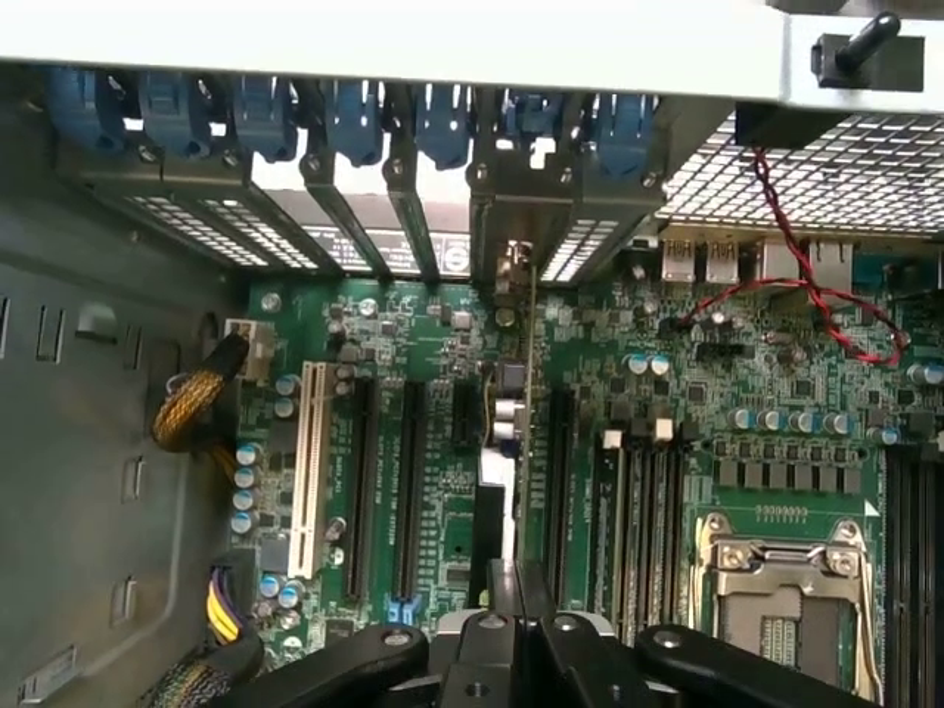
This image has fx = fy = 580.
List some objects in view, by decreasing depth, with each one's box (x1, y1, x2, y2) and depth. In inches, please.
black PCIe slot: [391, 382, 428, 600]; 9.6 in
black RAM slot: [544, 389, 575, 606]; 9.6 in
black RAM slot: [587, 440, 622, 624]; 9.6 in
black RAM slot: [885, 447, 944, 708]; 9.5 in
black RAM slot: [344, 379, 379, 599]; 9.5 in
green computer motherboard: [233, 257, 943, 696]; 9.4 in
blue plastic clip: [388, 599, 401, 622]; 9.4 in
blue plastic clip: [401, 594, 422, 625]; 9.3 in
white PCI slot: [289, 361, 335, 580]; 9.2 in
blue plastic clip: [502, 90, 563, 143]; 5.2 in
blue plastic clip: [233, 75, 298, 162]; 5.1 in
blue plastic clip: [414, 84, 471, 171]; 5.0 in
blue plastic clip: [139, 71, 211, 159]; 5.0 in
blue plastic clip: [46, 68, 127, 153]; 5.0 in
blue plastic clip: [326, 81, 384, 167]; 5.0 in
blue plastic clip: [593, 94, 655, 178]; 4.9 in
black toggle switch: [835, 12, 901, 75]; 3.6 in

